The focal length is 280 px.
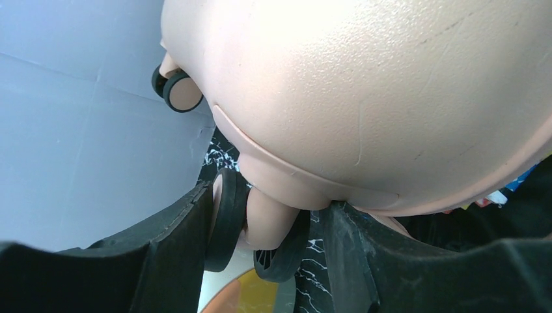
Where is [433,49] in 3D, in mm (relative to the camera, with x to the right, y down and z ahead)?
(47, -31, 80)

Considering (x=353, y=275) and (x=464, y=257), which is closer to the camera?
(x=464, y=257)

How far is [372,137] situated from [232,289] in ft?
0.813

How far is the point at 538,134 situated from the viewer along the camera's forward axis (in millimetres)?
93

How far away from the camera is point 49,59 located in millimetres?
325

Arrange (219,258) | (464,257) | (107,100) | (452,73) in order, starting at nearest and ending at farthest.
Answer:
(464,257)
(452,73)
(219,258)
(107,100)

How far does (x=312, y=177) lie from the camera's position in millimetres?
106

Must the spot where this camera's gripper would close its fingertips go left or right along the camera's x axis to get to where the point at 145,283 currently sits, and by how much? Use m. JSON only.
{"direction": "left", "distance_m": 0.027}

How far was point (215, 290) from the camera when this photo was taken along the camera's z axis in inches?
10.84

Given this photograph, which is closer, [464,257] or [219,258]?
[464,257]

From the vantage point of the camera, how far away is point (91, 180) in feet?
1.375

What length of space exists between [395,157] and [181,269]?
81mm

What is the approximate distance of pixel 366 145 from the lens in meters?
0.095

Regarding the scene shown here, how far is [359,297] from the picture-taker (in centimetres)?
7.9

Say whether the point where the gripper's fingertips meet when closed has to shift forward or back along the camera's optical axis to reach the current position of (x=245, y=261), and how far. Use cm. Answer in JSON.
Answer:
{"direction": "forward", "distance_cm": 16.1}

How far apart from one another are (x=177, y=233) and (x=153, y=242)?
13mm

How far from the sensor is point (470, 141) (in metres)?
0.092

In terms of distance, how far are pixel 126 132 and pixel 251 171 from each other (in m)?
0.388

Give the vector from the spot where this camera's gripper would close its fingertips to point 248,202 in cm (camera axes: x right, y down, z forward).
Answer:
(-0.8, 0.2, -2.1)

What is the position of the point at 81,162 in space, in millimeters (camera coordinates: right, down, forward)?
(-270, 4, 398)

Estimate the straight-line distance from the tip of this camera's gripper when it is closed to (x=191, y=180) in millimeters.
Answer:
461

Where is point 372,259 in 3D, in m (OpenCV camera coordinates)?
(0.026, 0.025, 0.071)

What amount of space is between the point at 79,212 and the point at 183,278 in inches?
16.73

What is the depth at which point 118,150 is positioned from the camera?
0.435m

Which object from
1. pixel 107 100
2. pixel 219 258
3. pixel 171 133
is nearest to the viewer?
pixel 219 258

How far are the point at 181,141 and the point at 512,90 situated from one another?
1.641 ft
